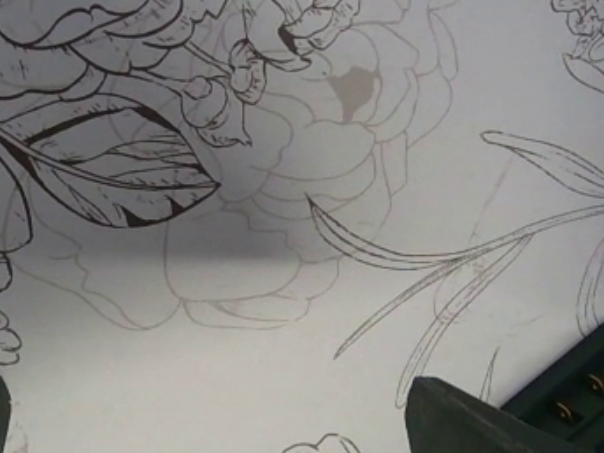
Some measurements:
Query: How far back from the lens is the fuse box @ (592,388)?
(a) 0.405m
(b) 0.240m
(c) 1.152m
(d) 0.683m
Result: b
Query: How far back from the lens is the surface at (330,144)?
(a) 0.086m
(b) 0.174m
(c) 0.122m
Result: b
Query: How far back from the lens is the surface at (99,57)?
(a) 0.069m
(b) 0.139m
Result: b
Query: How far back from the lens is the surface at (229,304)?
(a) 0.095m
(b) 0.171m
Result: b
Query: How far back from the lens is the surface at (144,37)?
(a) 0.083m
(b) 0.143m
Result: b
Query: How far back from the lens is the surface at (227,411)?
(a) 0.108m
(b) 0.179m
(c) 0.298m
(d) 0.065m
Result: b
